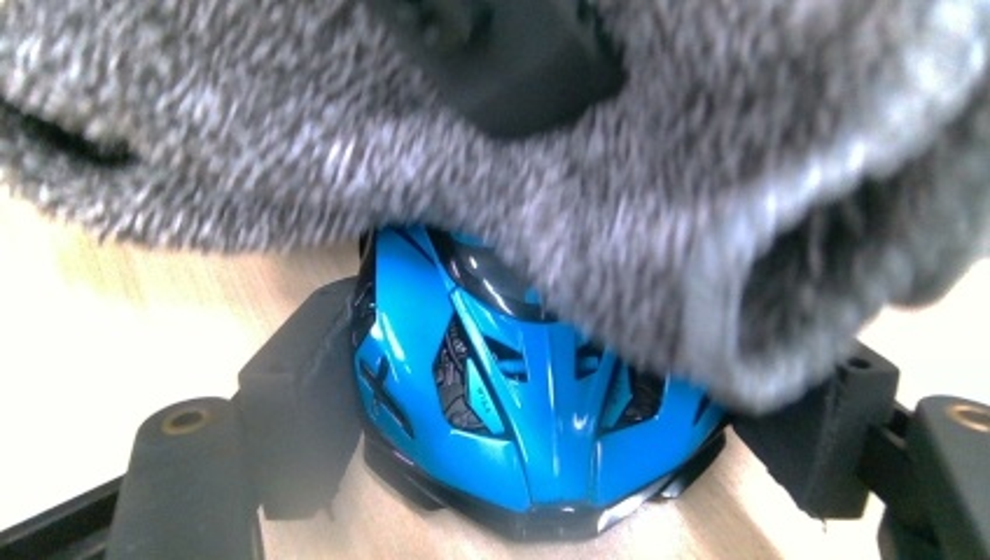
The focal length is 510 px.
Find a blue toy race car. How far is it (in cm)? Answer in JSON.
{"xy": [524, 432], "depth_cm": 6.9}
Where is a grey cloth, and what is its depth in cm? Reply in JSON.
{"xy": [755, 201], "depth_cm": 5.0}
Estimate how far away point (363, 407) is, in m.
0.074
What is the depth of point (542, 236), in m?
0.068
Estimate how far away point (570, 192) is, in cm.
6.5
